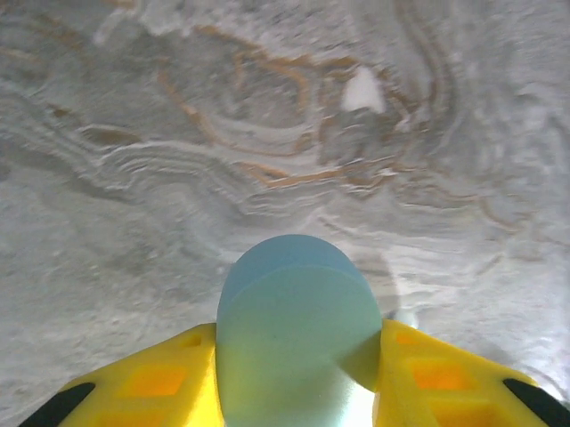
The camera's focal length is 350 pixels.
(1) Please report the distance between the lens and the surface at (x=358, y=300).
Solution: 3.1 inches or so.
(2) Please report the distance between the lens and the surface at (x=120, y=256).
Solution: 4.3 inches or so.
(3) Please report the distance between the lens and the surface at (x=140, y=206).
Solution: 4.3 inches or so.
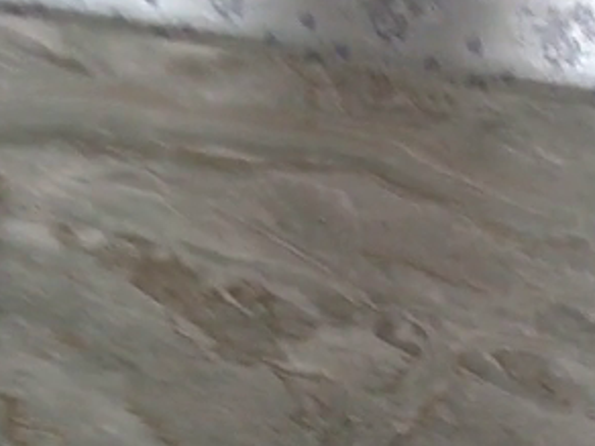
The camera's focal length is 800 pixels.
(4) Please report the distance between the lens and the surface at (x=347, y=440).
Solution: 13.1 inches or so.
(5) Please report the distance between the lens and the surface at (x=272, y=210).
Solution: 17.1 inches or so.
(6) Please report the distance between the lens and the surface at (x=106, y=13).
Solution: 22.9 inches or so.
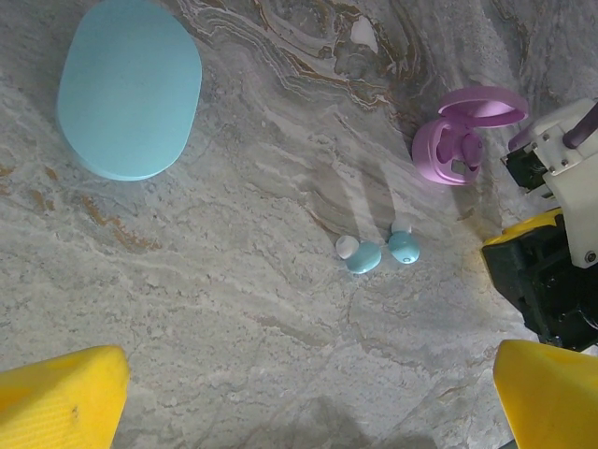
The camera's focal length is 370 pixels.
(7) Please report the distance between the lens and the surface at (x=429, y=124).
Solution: 8.9 inches or so.
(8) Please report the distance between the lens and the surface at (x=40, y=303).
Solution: 4.9 inches or so.
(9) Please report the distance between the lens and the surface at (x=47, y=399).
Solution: 2.6 inches or so.
